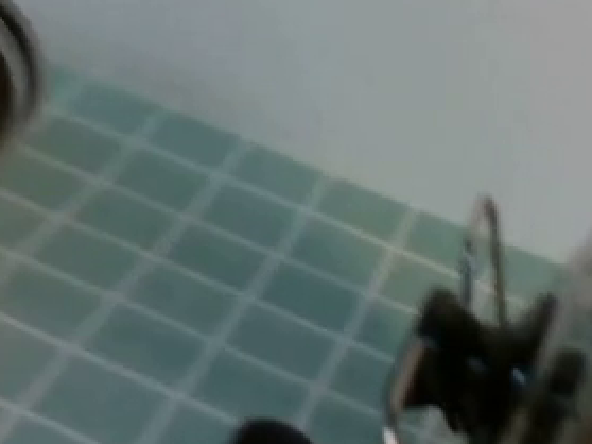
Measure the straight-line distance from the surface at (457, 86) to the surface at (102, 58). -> ~192 millimetres
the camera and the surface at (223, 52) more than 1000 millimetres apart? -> no
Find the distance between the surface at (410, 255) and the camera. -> ~638 millimetres
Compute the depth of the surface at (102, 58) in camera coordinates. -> ~690 millimetres
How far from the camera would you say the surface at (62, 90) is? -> ~668 millimetres
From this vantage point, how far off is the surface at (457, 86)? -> ~642 millimetres
